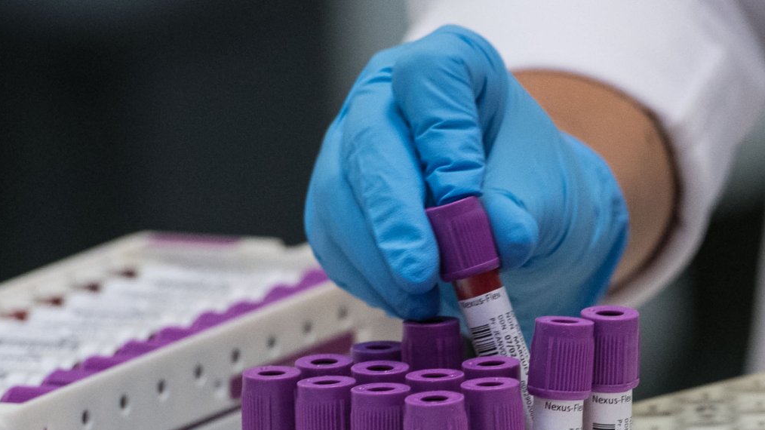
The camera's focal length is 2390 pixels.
The blue latex glove — how wide is it in reality? I need it in millimetres. Return JSON.
Answer: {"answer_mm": 88}
What is the depth value of the blue latex glove? I need it in millimetres. Return JSON.
Answer: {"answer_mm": 646}
